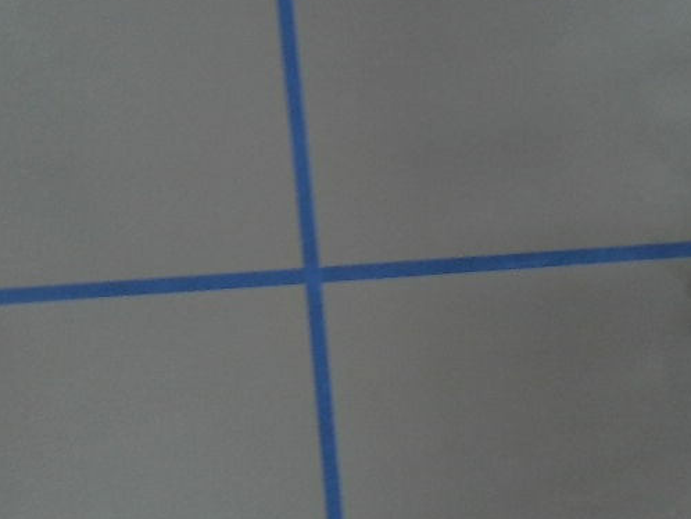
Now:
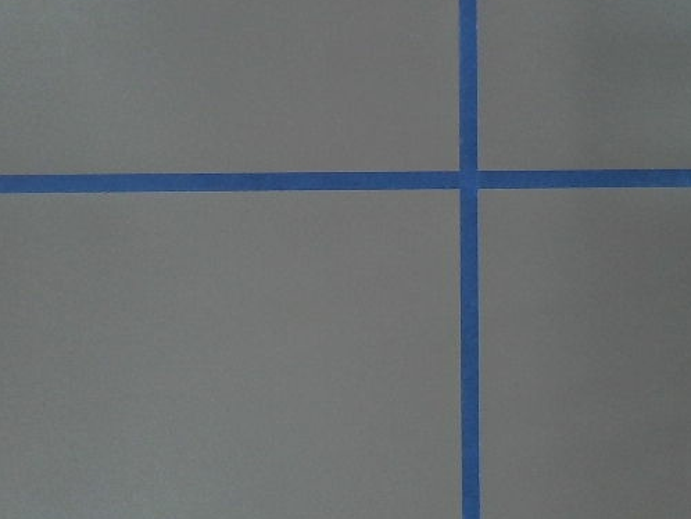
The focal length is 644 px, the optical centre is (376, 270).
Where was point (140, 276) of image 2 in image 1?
[54, 354]
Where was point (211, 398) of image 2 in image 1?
[123, 464]
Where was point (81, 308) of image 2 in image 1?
[1, 386]
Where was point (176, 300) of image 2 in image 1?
[88, 374]
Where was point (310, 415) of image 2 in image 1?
[213, 476]
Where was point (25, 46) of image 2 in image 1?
out of view
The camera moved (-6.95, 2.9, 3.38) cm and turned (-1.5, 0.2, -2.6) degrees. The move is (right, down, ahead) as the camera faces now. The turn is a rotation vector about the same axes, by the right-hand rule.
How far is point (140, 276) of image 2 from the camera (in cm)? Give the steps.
Same point in image 1: (54, 354)
Lens distortion: small
With the camera's turn undone = (54, 354) rotated by (1.5, -0.2, 2.6) degrees = (49, 322)
Shift in x = 49 - 140 = -91 px
Pixels from centre = 49 - 376 = -327 px
Depth = (focal length * move right - pixels from centre * move ahead) / shift = (644 * (-6.95) - (-327) * 3.38) / (-91) = (-4475.8 - (-1105.26)) / (-91) = -3370.54 / (-91) = 37.0 cm
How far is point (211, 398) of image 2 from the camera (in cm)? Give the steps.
Same point in image 1: (123, 464)
Lens distortion: small
With the camera's turn undone = (123, 464) rotated by (1.5, -0.2, 2.6) degrees = (114, 434)
Shift in x = 114 - 211 = -97 px
Pixels from centre = 114 - 376 = -262 px
Depth = (focal length * move right - pixels from centre * move ahead) / shift = (644 * (-6.95) - (-262) * 3.38) / (-97) = (-4475.8 - (-885.56)) / (-97) = -3590.24 / (-97) = 37.0 cm
